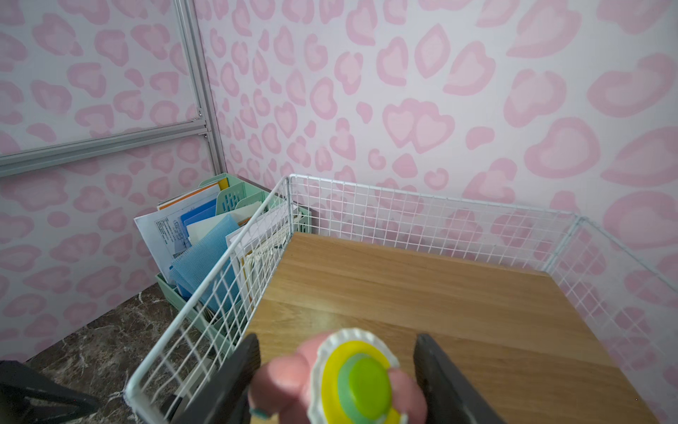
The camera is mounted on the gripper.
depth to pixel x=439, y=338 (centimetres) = 19.1
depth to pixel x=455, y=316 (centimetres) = 20.9
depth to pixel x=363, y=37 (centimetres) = 39.2
